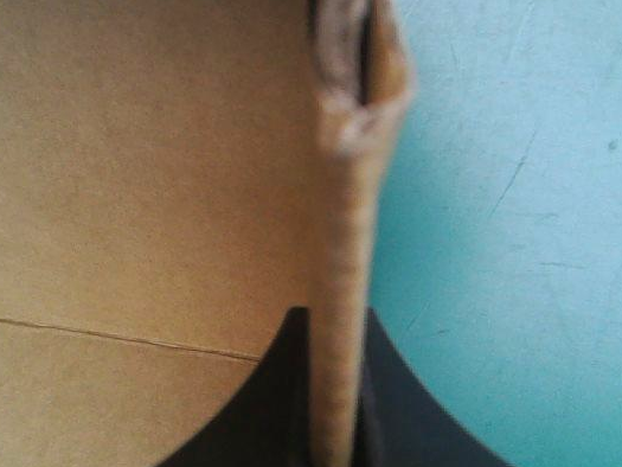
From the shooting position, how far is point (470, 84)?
24.8 centimetres

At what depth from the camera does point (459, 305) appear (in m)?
0.263

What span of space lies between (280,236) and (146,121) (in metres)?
0.081

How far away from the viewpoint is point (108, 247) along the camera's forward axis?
0.925 ft

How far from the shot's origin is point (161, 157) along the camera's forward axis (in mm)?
270

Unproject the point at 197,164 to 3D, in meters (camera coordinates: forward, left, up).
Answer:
(0.268, 0.052, 0.032)

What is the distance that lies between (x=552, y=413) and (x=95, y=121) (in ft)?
0.802

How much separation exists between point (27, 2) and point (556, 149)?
244 mm

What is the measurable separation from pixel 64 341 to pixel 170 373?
0.179 ft

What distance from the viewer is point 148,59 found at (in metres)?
0.262

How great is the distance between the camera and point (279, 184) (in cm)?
26.5

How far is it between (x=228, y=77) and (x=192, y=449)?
21.0 cm

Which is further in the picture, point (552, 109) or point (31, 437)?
point (31, 437)

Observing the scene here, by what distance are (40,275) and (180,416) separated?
96mm

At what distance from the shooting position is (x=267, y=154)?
0.263 metres

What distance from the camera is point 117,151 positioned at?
10.73 inches

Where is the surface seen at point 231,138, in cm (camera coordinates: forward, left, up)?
(26.4, 3.6, 4.3)

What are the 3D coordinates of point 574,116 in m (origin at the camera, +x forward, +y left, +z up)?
(0.244, -0.111, 0.049)

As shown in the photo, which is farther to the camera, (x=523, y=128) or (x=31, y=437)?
(x=31, y=437)

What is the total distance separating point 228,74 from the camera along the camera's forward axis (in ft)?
0.848
